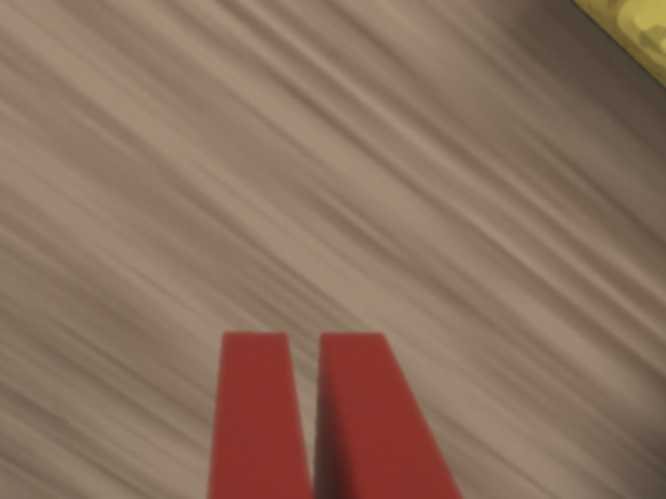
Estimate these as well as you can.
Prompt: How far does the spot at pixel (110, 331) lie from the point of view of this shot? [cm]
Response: It's 23.7 centimeters away.

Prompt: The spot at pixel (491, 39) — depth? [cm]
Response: Somewhere near 21.7 centimeters.

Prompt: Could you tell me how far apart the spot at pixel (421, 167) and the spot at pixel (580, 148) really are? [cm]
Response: ~3.4 centimeters

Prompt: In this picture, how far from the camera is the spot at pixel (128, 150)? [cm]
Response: I'd estimate 21.9 centimeters.

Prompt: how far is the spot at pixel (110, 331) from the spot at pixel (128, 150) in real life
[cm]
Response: It's about 4.5 centimeters.

